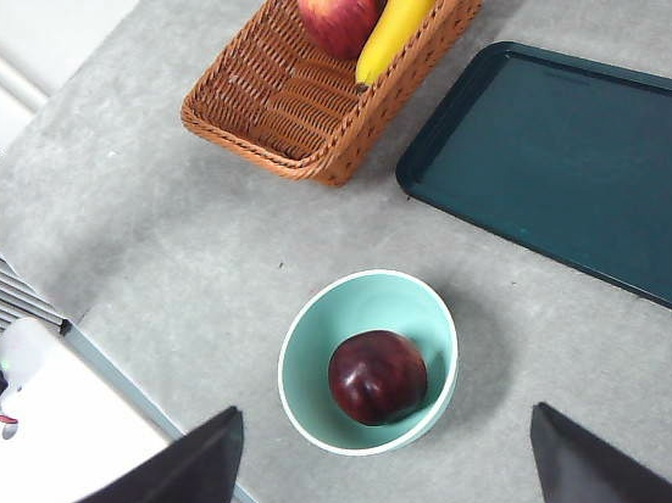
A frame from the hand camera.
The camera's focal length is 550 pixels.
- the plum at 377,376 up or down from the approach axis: down
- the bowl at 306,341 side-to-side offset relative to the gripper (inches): 2.2 left
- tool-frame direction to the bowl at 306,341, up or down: down
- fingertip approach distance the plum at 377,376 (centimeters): 18.7
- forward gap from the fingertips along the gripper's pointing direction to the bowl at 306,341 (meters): 0.242
